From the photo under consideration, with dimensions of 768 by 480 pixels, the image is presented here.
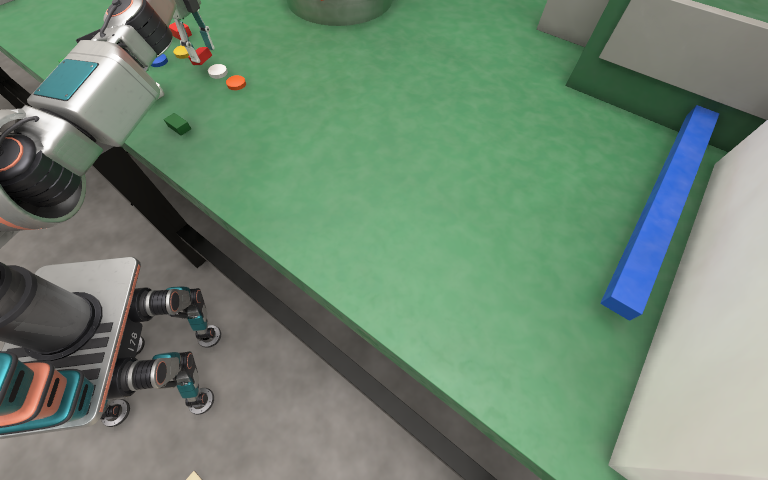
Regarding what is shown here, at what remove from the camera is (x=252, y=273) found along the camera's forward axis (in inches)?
66.07

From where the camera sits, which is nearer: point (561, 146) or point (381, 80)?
point (561, 146)

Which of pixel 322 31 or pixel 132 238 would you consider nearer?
pixel 322 31

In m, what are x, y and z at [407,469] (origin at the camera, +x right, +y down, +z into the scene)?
(0.087, 0.852, 1.276)

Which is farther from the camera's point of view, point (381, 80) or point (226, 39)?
point (226, 39)

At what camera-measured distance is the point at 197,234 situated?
1461 millimetres

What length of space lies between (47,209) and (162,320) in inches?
40.68

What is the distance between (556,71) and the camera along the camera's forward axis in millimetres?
1192

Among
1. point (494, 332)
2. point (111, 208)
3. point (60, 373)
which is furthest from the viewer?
point (111, 208)

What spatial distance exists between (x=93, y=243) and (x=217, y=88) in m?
1.24

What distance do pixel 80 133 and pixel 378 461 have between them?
1329 mm

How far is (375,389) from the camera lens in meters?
1.16

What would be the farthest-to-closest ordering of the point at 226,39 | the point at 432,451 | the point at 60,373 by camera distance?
the point at 226,39, the point at 432,451, the point at 60,373

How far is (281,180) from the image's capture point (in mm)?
921

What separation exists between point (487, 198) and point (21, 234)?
231.4 centimetres

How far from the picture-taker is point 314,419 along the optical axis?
135.6 cm

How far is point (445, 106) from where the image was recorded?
3.568 ft

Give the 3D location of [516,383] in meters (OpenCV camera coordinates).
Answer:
(0.257, 0.278, 0.666)

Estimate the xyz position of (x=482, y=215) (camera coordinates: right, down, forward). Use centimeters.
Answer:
(25.0, -6.2, 87.1)

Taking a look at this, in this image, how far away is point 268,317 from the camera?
5.138 ft

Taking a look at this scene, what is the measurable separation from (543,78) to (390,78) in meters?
0.52

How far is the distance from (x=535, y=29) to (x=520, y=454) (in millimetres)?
1437

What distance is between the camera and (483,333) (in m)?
0.72
